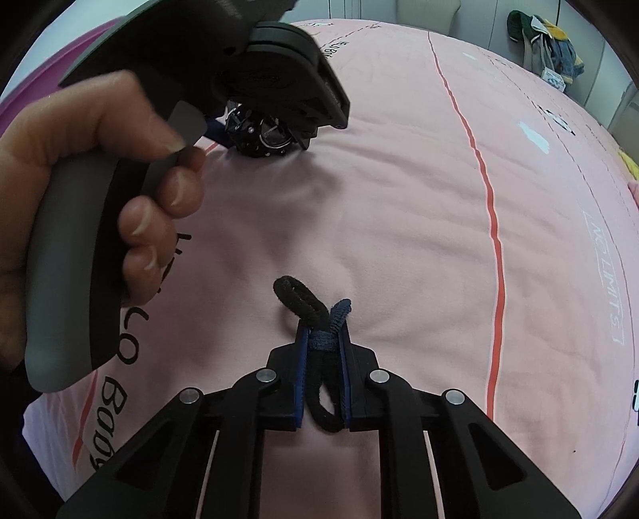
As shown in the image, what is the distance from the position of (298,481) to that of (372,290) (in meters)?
0.109

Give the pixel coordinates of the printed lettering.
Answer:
(108, 399)

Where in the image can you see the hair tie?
[319,347]

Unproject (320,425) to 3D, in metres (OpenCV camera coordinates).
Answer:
(0.000, 0.072, 0.099)

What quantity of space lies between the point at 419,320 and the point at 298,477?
103 millimetres

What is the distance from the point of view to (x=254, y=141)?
6.77 inches

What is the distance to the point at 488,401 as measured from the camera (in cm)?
9.8

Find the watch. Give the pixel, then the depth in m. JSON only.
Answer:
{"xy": [259, 136], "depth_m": 0.168}

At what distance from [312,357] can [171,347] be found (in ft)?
0.275

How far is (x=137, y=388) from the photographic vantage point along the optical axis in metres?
0.107

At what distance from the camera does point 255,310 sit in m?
0.128

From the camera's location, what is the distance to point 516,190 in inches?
6.43

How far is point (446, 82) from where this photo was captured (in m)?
0.283

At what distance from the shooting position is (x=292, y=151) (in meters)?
0.187

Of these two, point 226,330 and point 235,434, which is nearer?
point 235,434

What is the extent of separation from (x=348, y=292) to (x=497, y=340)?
95 mm

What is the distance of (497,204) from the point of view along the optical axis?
15.6cm

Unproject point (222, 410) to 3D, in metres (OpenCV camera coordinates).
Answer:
(-0.032, 0.045, 0.067)

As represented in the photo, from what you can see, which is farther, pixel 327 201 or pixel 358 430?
pixel 327 201

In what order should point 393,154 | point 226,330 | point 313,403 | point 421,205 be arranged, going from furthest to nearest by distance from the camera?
point 393,154
point 421,205
point 226,330
point 313,403
